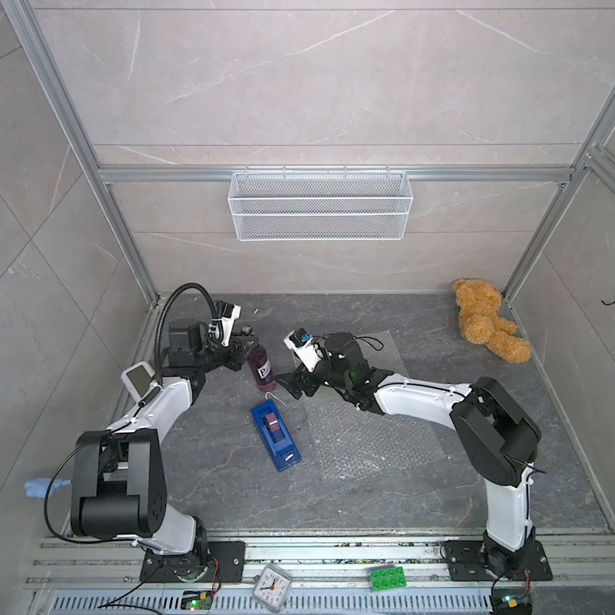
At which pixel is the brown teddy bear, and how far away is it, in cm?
(482, 325), 94.9 cm
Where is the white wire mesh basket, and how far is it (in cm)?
(371, 216), 100.6 cm
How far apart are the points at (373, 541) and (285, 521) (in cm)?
19.0
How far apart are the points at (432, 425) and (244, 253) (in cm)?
72.5
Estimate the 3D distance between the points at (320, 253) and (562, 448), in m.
0.822
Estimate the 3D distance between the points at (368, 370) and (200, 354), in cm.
33.7
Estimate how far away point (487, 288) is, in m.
1.101
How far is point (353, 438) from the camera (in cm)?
91.4
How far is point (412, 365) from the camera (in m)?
1.059
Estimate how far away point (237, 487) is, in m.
0.849
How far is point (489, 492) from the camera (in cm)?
59.3
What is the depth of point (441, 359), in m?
1.076
